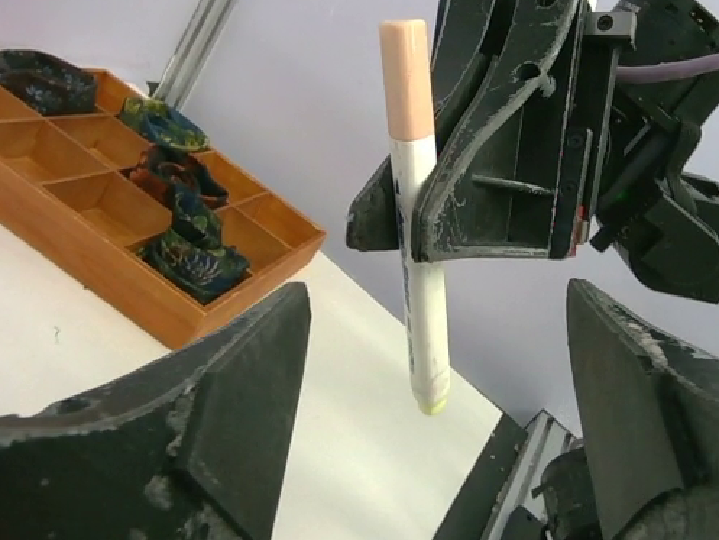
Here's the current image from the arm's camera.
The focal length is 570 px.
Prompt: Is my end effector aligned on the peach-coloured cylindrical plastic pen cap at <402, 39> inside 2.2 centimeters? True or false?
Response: false

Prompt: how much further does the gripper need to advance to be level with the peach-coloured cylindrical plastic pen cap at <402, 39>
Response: 4.4 centimeters

